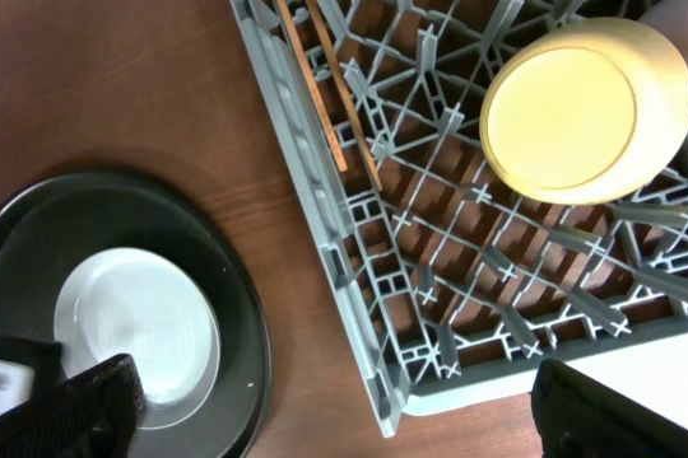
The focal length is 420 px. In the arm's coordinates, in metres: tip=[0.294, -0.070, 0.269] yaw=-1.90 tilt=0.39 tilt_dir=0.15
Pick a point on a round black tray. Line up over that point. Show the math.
Round black tray: pixel (89, 211)
Where the gripper would land: (393, 243)
Error right in the picture: about -0.311 m
Error up in the picture: about 0.023 m
Picture right, in the arm's axes = (cos(yaw), sin(yaw)) = (cos(-1.90), sin(-1.90)) = (-0.323, -0.946)
Picture up, in the arm's axes = (-sin(yaw), cos(yaw)) = (0.946, -0.323)
Move = error right * picture right + error up * picture up = -0.311 * (-0.323, -0.946) + 0.023 * (0.946, -0.323) = (0.122, 0.287) m
New position = tip + move = (0.294, -0.070) + (0.122, 0.287) = (0.416, 0.217) m
Distance to move = sqrt(0.122^2 + 0.287^2) = 0.312 m
Lined up before moving (within 0.02 m)? 0.312 >= 0.02, so no
